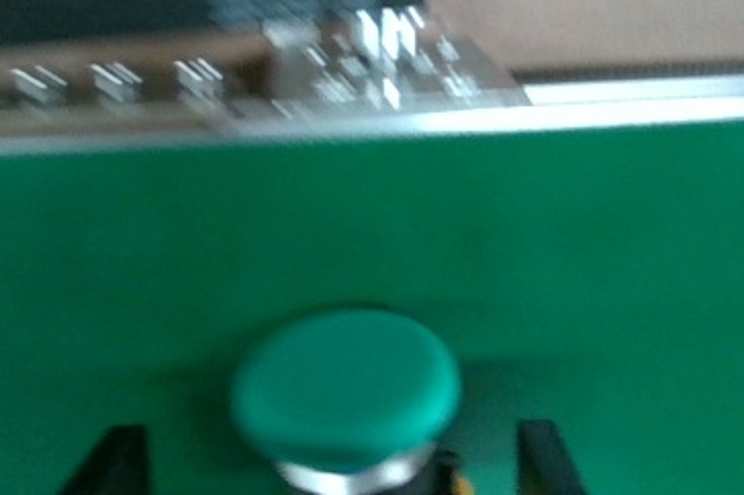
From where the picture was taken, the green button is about 151 millimeters away.
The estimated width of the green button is 42 millimeters.
